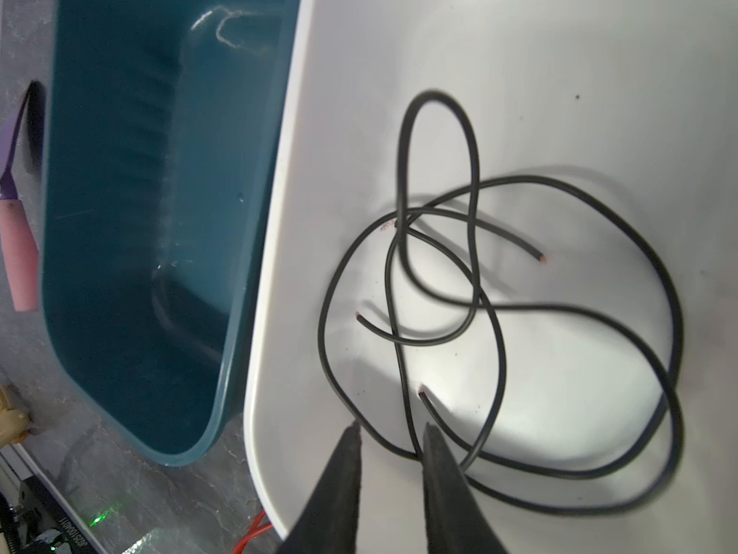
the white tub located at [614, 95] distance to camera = 0.113 metres.
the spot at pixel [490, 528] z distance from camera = 0.062 metres.
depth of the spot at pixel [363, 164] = 0.143 metres.
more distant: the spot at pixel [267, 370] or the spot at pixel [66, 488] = The spot at pixel [66, 488].
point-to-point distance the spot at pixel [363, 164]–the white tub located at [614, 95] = 0.105 metres.
